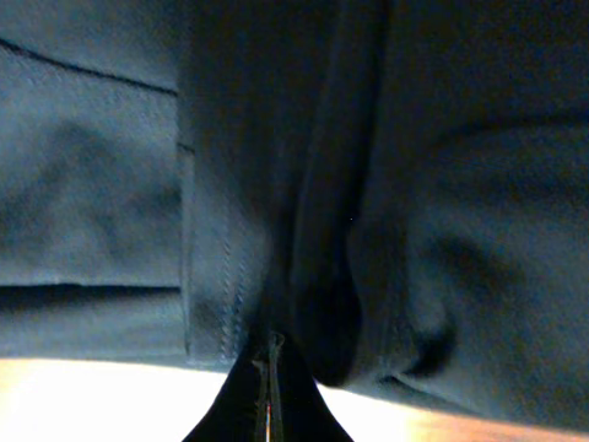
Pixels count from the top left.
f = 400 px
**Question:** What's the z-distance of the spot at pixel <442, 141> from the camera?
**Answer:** 7.7 cm

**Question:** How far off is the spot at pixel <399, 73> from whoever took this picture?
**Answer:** 7.2 cm

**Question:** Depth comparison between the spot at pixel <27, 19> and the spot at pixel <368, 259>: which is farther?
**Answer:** the spot at pixel <368, 259>

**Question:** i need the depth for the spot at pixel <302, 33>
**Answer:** 6.9 cm

